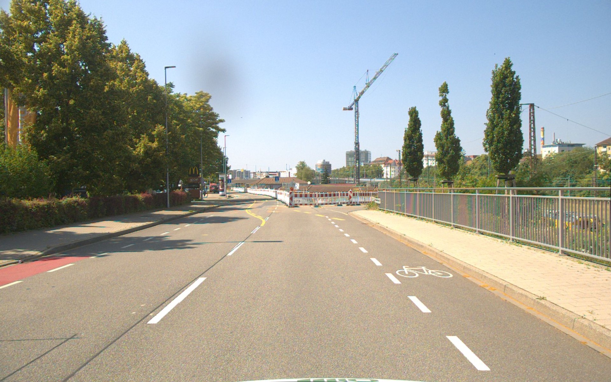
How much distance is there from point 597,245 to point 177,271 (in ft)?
25.4

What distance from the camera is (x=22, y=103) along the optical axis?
23575 mm

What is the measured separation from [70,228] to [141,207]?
41.5 ft

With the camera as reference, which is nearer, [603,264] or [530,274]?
[530,274]

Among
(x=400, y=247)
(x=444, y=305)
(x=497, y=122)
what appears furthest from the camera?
(x=497, y=122)

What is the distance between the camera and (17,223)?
17.0 m

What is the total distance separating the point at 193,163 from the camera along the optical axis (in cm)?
6547

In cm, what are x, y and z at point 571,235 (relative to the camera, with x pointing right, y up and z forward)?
(512, -89, 1009)

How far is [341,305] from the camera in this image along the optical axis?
6.84 m

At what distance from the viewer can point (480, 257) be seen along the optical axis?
10468mm

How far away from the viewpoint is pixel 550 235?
35.9 feet

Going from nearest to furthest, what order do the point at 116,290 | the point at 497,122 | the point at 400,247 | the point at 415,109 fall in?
the point at 116,290, the point at 400,247, the point at 497,122, the point at 415,109

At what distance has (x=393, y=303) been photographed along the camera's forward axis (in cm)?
687

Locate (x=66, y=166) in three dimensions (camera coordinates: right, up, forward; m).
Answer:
(-11.24, 0.92, 23.73)

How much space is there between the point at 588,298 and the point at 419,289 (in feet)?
7.59

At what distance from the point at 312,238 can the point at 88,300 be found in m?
9.07

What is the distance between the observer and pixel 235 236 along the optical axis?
17.0m

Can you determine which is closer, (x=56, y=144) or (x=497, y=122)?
(x=497, y=122)

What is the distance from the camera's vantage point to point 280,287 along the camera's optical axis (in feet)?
26.2

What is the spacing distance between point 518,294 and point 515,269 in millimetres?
1586

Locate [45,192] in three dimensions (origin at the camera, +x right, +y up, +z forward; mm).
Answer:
(-11407, -196, 22072)

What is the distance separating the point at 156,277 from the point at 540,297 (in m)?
6.18

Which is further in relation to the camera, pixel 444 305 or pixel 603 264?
pixel 603 264
